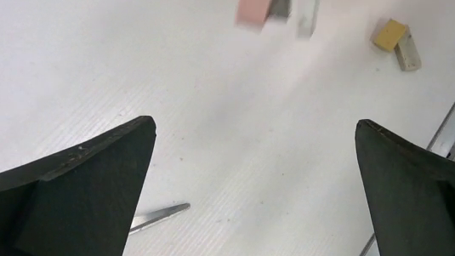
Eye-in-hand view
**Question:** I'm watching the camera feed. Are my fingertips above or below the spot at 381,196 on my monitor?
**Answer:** Above

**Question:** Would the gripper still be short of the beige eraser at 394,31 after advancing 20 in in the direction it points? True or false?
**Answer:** False

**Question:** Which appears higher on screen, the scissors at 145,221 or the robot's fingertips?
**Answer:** The robot's fingertips

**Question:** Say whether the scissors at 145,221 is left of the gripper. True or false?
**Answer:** True

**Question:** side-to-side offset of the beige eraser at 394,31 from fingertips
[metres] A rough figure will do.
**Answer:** 0.15 right

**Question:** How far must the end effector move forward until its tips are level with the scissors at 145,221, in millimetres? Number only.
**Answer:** 14

